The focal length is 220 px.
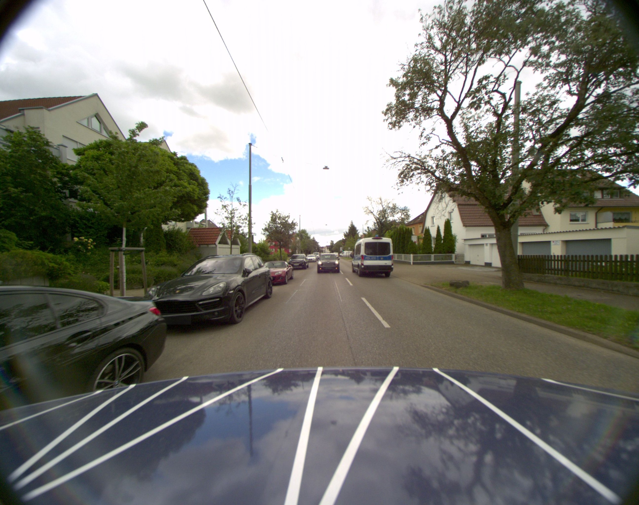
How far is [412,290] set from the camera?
33.2ft

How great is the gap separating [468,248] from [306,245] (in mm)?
36664

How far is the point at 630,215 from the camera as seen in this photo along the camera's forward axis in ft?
83.3

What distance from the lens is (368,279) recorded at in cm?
1397

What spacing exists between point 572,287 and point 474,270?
11209mm

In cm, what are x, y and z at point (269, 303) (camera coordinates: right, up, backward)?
(-180, -170, -781)

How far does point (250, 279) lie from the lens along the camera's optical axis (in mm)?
6470

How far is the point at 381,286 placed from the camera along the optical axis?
1114 cm

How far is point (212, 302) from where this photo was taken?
15.3 feet

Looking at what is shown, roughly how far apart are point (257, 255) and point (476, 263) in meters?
29.7

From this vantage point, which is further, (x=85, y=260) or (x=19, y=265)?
(x=85, y=260)

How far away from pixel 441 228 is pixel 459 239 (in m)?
3.90

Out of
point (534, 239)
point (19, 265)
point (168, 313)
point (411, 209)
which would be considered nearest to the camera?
point (168, 313)

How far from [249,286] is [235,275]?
472mm

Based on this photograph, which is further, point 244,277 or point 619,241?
point 619,241

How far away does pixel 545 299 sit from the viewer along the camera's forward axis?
670 centimetres

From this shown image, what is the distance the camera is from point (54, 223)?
1046 cm

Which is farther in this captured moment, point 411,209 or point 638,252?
point 411,209

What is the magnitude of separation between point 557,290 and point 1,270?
675 inches

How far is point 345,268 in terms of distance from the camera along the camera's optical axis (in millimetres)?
22396

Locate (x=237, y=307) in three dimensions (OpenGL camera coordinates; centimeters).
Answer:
(-193, -122, -520)

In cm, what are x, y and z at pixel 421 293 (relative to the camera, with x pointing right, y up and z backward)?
(419, -160, -931)

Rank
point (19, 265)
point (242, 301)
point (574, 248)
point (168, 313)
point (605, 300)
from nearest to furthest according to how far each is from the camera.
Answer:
point (168, 313), point (242, 301), point (19, 265), point (605, 300), point (574, 248)
